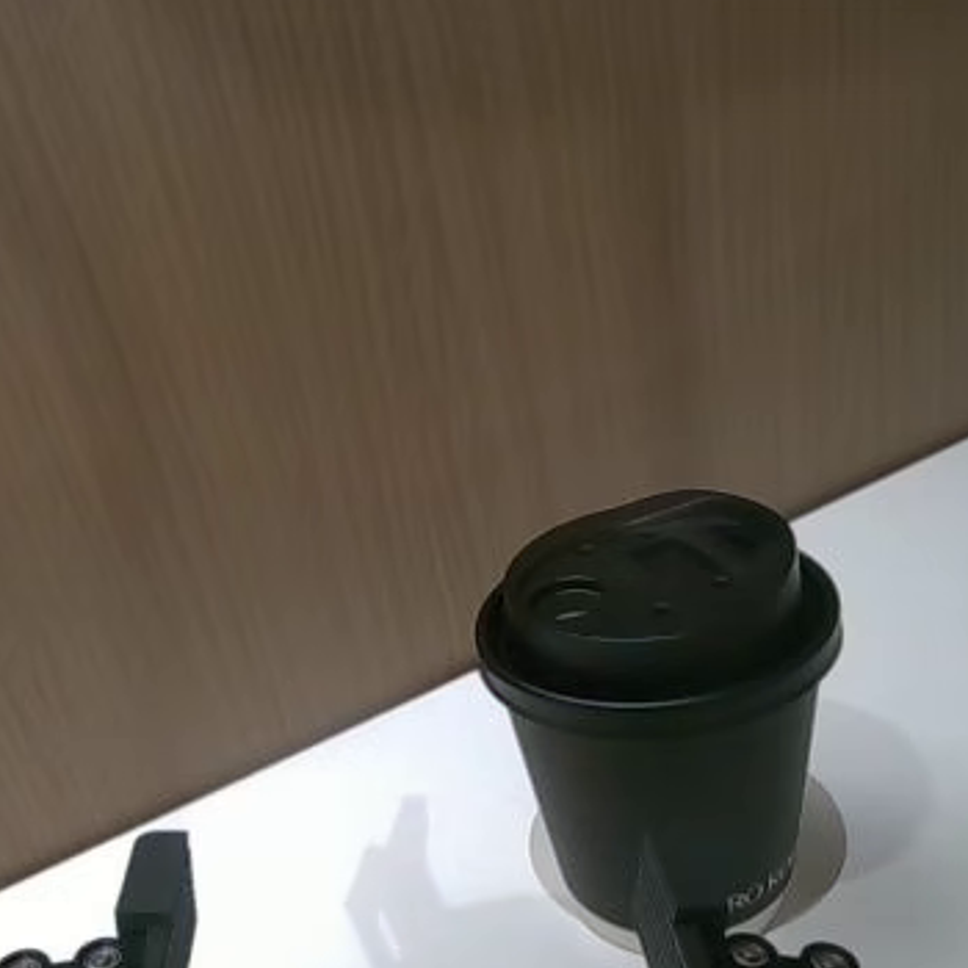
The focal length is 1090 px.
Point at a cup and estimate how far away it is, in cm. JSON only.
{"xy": [659, 637], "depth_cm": 24.4}
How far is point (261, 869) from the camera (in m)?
0.37
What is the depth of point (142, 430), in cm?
35.5
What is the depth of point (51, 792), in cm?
39.1
